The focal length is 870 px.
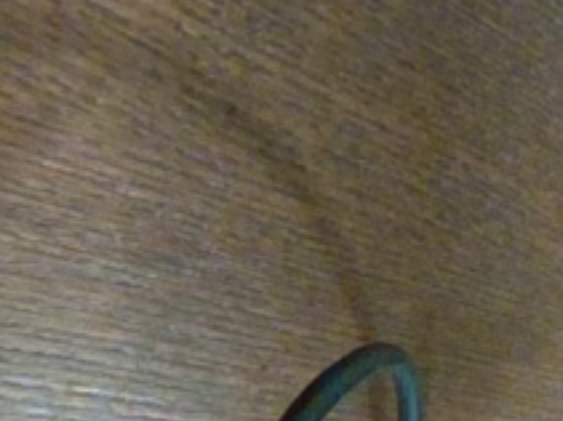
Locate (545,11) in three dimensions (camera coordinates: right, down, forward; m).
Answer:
(0.048, -0.036, 0.163)

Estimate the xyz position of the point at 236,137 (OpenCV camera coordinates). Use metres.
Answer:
(-0.007, -0.011, 0.135)

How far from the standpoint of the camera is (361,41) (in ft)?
0.469

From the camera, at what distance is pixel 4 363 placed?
0.122 m

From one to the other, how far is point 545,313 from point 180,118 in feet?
0.310

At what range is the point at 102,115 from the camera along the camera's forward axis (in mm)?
123

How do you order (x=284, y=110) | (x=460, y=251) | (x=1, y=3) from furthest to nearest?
(x=460, y=251) → (x=284, y=110) → (x=1, y=3)

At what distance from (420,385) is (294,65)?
0.225ft

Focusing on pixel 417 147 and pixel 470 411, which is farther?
pixel 470 411

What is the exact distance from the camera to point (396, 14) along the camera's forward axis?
0.145 meters

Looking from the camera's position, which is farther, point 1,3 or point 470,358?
point 470,358

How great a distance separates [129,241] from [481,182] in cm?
7.0

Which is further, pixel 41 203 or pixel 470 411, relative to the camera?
pixel 470 411

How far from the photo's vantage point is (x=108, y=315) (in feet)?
0.425

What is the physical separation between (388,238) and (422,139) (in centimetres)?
1.8

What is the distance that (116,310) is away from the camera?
13.0 cm

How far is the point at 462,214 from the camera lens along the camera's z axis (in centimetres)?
16.3

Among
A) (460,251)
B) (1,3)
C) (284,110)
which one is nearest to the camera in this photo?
(1,3)

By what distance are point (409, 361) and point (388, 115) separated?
0.047 m

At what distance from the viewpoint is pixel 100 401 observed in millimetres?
132

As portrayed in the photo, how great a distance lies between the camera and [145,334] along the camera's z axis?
0.133 metres

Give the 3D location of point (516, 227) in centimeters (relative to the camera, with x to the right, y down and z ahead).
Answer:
(4.6, 0.4, 17.1)
